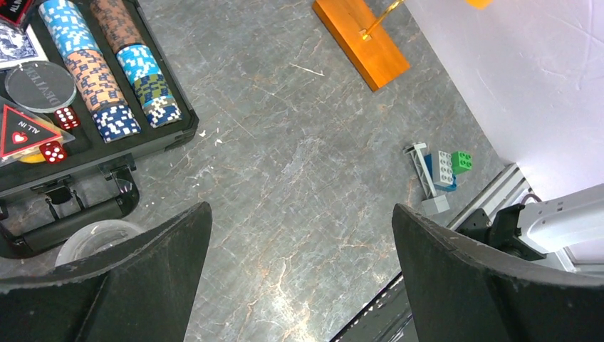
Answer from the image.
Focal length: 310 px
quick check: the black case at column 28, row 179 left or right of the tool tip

Should be left.

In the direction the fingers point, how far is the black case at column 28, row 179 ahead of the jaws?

10.7 centimetres from the fingertips.

